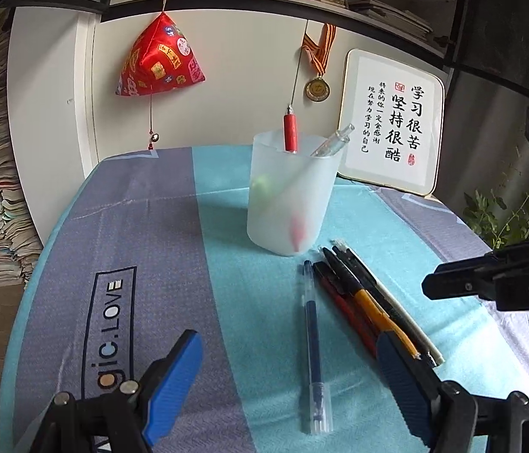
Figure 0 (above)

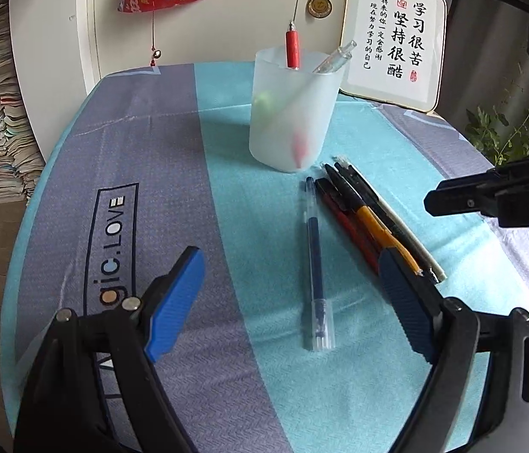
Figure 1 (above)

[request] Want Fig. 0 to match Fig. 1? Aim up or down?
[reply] Down
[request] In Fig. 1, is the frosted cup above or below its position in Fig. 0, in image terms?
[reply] Above
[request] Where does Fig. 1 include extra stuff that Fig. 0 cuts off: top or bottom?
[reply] Bottom
